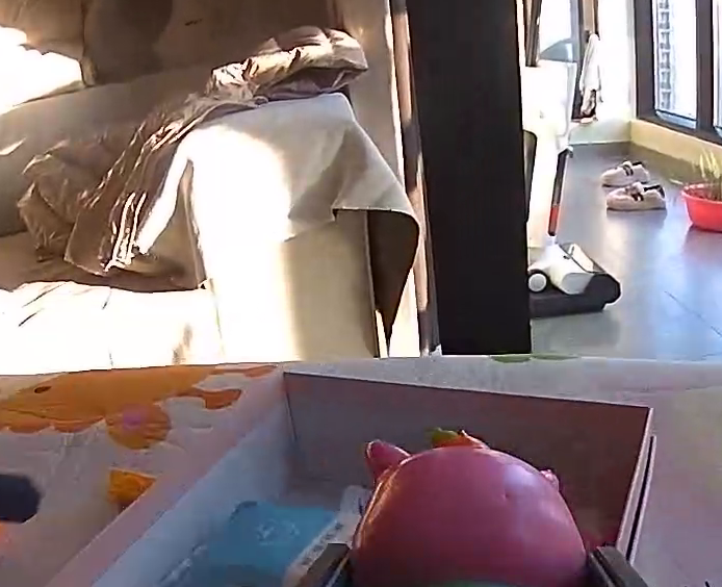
In this picture, how far from the camera is pixel 80,435? 20.6 in.
In this picture, how far from the camera is pixel 154,42? 65.5 in.
In this picture, how far from the camera is pixel 636,430? 13.2 in.
In this picture, how far from the camera is pixel 228,404? 21.0 in.
In this picture, how far from the camera is pixel 667,399? 17.5 in.
